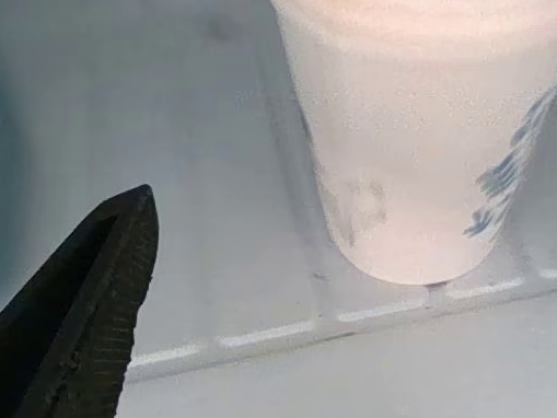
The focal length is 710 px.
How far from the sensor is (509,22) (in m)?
0.138

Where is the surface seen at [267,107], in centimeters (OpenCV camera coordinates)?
(-0.4, -3.7, 26.6)

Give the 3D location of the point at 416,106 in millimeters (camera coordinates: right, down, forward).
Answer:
(29, -22, 150)

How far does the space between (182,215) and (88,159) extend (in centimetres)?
4.3

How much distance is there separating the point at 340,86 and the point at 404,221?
0.049 metres

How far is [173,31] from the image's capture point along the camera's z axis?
29.3 cm

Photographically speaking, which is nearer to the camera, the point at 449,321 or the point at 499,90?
the point at 499,90

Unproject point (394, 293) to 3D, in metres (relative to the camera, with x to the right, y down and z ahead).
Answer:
(0.036, 0.026, 0.215)

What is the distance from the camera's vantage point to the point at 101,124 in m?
0.269

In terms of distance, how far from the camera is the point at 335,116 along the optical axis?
0.517 feet

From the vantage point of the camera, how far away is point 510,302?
209 millimetres

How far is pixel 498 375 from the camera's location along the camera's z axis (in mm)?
197

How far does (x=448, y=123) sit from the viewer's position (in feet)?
0.507

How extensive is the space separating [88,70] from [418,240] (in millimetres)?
158

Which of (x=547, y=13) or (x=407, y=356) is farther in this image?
(x=407, y=356)

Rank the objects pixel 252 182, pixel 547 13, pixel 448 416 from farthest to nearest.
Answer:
pixel 252 182 → pixel 448 416 → pixel 547 13

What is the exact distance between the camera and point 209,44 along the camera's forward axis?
0.950 feet

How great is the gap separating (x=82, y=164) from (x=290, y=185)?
0.074m

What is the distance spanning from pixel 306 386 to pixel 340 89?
93mm

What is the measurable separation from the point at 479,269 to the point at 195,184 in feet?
0.328

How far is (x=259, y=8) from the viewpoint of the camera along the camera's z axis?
29.4 cm

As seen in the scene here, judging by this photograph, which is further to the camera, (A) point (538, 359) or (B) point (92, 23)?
(B) point (92, 23)

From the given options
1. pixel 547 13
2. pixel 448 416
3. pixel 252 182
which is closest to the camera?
pixel 547 13
